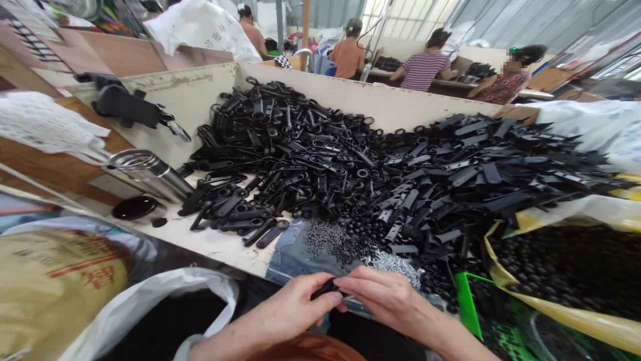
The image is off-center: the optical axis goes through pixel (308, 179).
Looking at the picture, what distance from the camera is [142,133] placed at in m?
0.347

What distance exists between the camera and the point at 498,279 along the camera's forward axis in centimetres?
30.5

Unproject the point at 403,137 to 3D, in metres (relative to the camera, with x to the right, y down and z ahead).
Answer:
(0.304, -0.178, 0.507)

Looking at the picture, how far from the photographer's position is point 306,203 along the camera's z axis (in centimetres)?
43.8

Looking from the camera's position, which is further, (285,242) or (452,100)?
(452,100)

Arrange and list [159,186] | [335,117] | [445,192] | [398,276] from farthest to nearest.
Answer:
1. [335,117]
2. [445,192]
3. [159,186]
4. [398,276]

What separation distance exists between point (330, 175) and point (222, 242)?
0.318m

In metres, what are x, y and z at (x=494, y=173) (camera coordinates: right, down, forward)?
(0.398, -0.016, 0.338)

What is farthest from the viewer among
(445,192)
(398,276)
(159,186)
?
(445,192)

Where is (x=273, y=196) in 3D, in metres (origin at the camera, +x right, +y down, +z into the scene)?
(-0.094, 0.062, 0.425)

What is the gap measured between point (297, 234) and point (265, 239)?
0.243 feet

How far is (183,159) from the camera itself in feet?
1.535

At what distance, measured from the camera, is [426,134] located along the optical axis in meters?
0.475

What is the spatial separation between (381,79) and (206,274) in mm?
3599

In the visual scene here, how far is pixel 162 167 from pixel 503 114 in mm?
808

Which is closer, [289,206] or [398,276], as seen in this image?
[398,276]

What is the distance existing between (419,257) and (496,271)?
0.132 metres

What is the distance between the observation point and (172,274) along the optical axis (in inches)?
13.05

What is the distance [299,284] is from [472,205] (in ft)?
1.352

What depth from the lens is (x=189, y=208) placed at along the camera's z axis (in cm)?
38.5

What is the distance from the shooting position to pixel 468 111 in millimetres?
404

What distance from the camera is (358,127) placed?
1.650ft
